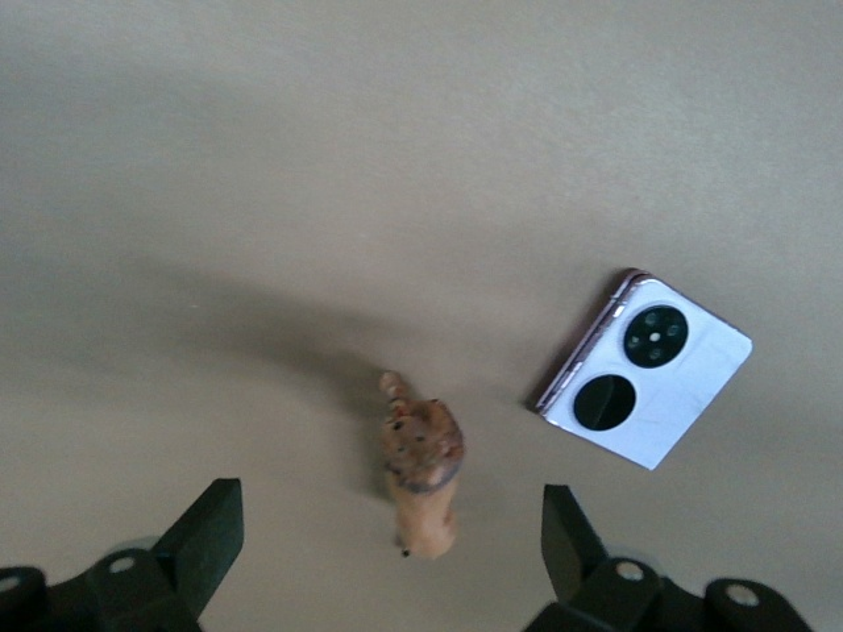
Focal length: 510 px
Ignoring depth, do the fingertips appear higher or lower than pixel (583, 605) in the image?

higher

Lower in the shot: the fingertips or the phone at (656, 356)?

the fingertips

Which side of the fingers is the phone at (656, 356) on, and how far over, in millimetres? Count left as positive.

-119

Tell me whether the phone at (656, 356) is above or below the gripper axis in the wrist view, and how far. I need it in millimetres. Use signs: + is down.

-39

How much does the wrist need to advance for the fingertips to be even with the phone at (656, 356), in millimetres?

78

